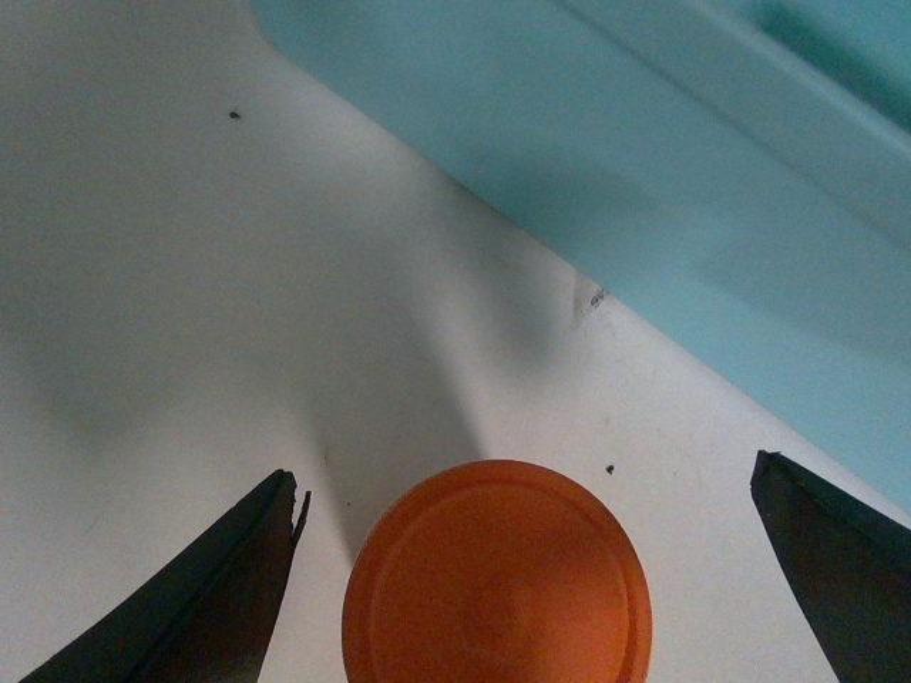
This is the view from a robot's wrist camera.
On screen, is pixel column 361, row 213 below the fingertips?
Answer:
No.
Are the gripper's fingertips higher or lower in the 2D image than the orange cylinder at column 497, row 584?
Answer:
Higher.
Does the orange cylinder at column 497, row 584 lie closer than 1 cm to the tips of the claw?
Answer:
No.
